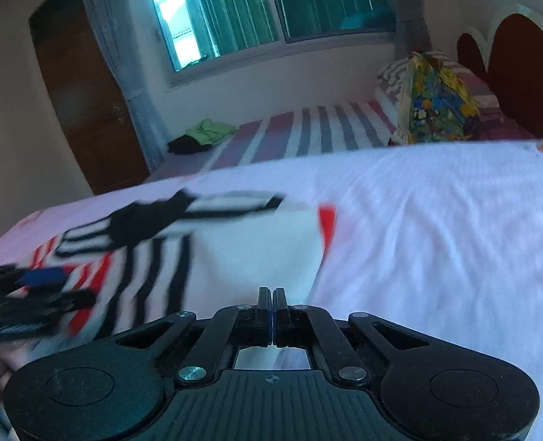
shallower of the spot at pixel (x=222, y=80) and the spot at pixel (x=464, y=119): the spot at pixel (x=464, y=119)
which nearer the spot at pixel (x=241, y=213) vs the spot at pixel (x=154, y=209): the spot at pixel (x=241, y=213)
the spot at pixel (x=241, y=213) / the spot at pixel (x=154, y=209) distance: 15 cm
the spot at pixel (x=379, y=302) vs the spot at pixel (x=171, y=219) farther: the spot at pixel (x=171, y=219)
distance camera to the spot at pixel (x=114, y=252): 30 cm
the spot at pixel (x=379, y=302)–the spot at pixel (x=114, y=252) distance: 30 cm
